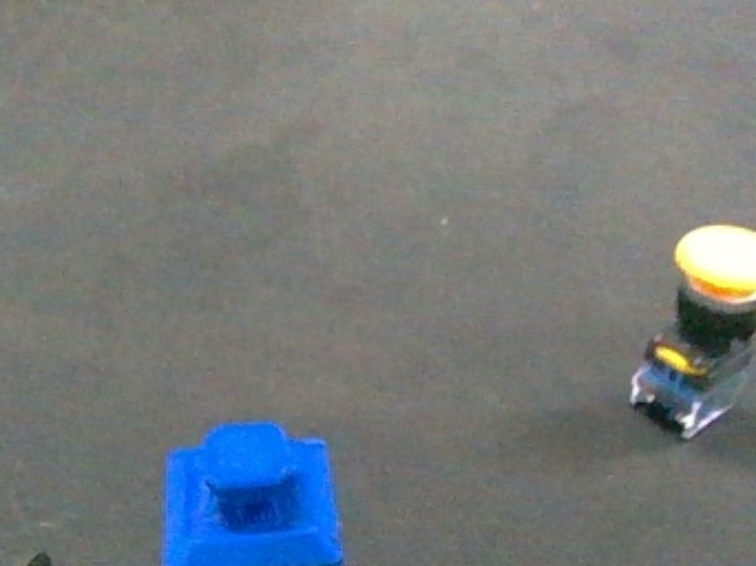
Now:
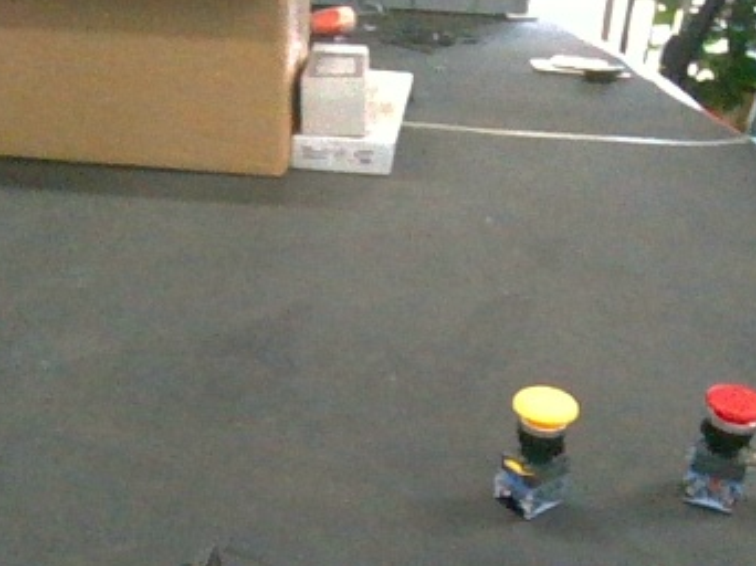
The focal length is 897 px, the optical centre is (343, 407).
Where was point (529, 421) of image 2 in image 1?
[703, 285]
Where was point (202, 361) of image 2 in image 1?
[166, 210]
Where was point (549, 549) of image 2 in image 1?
[730, 488]
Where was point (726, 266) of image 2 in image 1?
out of view
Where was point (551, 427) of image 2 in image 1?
[740, 296]
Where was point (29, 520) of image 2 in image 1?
out of view
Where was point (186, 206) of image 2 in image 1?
[138, 3]
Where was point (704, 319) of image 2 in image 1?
out of view
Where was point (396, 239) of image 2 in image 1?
[419, 34]
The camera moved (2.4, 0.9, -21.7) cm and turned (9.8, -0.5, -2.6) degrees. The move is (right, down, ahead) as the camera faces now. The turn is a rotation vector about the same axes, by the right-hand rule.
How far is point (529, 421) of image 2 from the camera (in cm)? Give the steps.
Match in image 1: (703, 285)
Lens distortion: small
With the camera's turn undone = (703, 285) rotated by (-9.8, 0.5, 2.6) degrees = (711, 456)
Shift in x = 711 - 529 = 182 px
Pixels from centre = 711 - 343 = 368 px
Depth = (focal length * move right - pixels from centre * move ahead) / shift = (897 * 2.4 - 368 * (-21.7)) / 182 = (2152.8 - (-7985.6)) / 182 = 10138.4 / 182 = 55.7 cm
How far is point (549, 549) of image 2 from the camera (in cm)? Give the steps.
Match in image 1: (730, 488)
Lens distortion: small
With the camera's turn undone = (730, 488) rotated by (-9.8, 0.5, 2.6) degrees = (744, 666)
Shift in x = 744 - 549 = 195 px
Pixels from centre = 744 - 343 = 401 px
Depth = (focal length * move right - pixels from centre * move ahead) / shift = (897 * 2.4 - 401 * (-21.7)) / 195 = (2152.8 - (-8701.7)) / 195 = 10854.5 / 195 = 55.7 cm
